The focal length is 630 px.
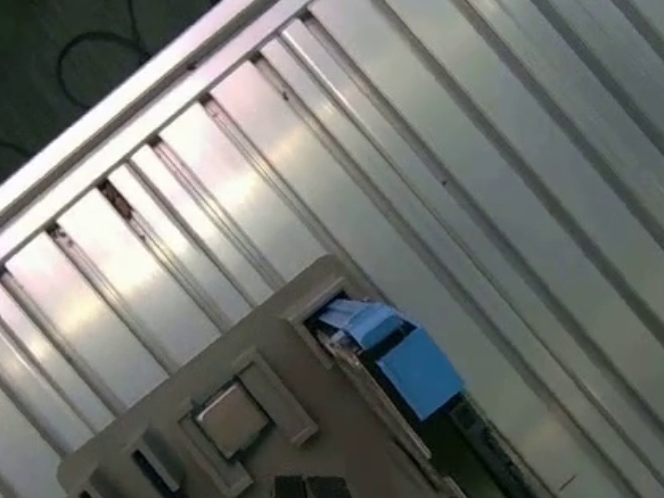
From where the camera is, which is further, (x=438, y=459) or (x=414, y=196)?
(x=414, y=196)

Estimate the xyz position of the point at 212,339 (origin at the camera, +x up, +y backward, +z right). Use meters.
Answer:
(-0.054, -0.369, -0.071)

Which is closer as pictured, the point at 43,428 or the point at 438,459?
the point at 438,459

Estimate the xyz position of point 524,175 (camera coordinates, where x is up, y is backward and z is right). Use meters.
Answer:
(0.045, -0.404, 0.118)

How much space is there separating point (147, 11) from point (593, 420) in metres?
1.120

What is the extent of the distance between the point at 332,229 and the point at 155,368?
0.134 meters

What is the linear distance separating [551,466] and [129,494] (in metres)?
0.252

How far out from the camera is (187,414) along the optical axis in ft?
1.139

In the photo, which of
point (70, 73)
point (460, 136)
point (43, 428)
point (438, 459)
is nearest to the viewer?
point (438, 459)

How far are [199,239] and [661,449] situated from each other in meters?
0.310

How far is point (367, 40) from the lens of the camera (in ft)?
1.293

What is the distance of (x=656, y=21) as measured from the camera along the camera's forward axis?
1.377ft

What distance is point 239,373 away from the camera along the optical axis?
354 mm

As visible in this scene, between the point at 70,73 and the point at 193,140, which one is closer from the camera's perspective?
the point at 193,140

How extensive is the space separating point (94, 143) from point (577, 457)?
0.350 meters

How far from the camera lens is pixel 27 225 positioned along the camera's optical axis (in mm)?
358

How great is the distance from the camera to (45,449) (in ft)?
1.157

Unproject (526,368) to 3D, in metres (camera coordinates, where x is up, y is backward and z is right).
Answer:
(-0.073, -0.397, 0.117)

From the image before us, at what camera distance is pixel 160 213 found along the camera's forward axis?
1.213 ft

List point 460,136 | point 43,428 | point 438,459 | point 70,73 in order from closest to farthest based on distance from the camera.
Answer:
point 438,459 → point 43,428 → point 460,136 → point 70,73

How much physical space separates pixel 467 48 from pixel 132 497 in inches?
13.19

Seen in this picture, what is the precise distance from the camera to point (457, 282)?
395mm

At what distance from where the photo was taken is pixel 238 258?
37.5 centimetres
